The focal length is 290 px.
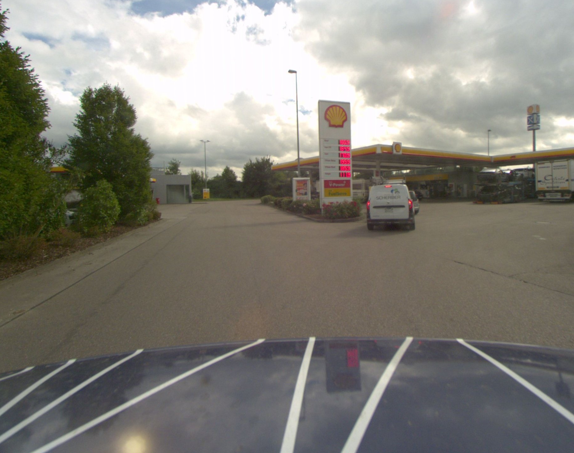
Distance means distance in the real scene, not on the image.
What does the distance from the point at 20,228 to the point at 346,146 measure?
15.1 metres

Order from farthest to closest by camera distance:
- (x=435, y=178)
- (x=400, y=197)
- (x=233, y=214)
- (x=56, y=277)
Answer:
(x=435, y=178) → (x=233, y=214) → (x=400, y=197) → (x=56, y=277)

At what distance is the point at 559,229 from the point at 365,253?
865cm

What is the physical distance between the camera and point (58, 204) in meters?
7.03

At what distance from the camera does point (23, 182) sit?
17.4ft

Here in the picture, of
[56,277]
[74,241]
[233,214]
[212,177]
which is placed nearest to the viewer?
[56,277]

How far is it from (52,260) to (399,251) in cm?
849

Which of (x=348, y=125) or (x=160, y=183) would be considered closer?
(x=348, y=125)

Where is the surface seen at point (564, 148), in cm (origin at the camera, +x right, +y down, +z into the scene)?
(3127, -866, 2881)

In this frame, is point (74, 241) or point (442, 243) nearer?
point (74, 241)

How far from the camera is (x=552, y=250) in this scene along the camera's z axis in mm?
6971

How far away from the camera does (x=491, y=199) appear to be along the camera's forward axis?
27.2m

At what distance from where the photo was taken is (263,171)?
220ft

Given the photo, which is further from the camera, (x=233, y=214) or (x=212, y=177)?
(x=212, y=177)

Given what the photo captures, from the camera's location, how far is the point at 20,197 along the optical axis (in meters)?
5.08

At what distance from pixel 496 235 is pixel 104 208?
13.3m

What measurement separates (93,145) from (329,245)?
998cm

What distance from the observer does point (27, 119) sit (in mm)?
4939

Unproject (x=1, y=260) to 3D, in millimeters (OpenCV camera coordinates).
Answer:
(-5985, 661, 6812)

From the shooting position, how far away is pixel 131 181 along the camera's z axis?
1205 centimetres

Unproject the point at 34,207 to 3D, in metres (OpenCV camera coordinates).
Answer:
(-4.29, -0.37, 5.35)

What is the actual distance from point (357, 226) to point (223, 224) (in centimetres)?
699

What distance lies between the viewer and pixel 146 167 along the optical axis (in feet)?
42.5
